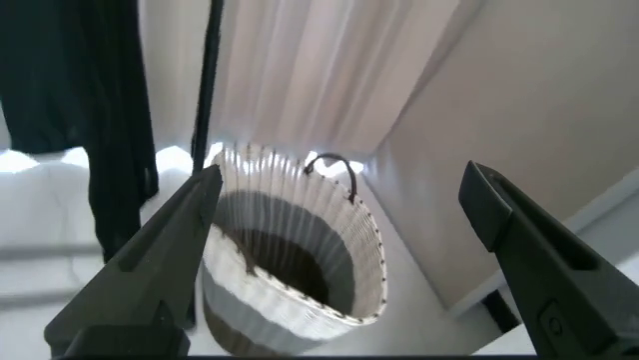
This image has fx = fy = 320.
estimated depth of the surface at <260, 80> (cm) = 120.9
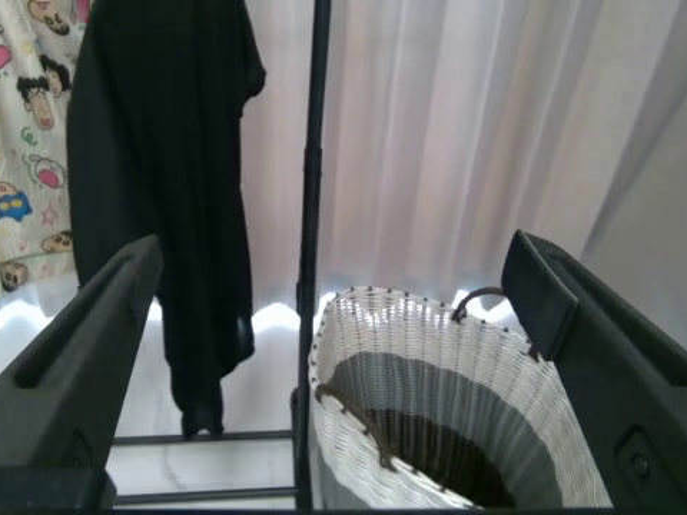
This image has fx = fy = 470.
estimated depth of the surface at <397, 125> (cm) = 117.8
